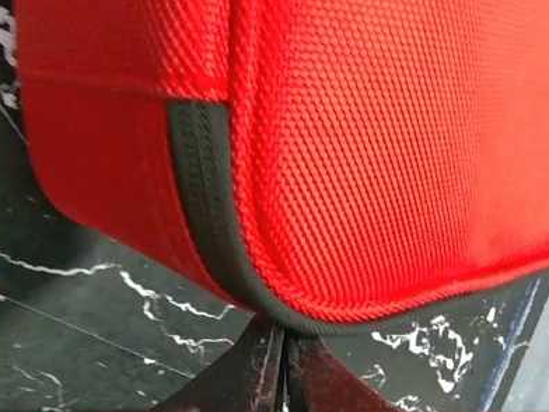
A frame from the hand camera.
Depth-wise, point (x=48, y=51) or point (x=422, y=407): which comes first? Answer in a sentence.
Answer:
In this photo, of point (x=48, y=51) and point (x=422, y=407), the one closer to the camera is point (x=48, y=51).
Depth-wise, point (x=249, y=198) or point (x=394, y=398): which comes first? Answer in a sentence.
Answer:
In this photo, of point (x=249, y=198) and point (x=394, y=398), the one closer to the camera is point (x=249, y=198).
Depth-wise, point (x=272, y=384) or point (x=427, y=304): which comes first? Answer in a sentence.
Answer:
In this photo, of point (x=272, y=384) and point (x=427, y=304), the one closer to the camera is point (x=272, y=384).
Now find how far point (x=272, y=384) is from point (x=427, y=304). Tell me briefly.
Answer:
As the crow flies, point (x=427, y=304) to point (x=272, y=384) is 5.5 cm.
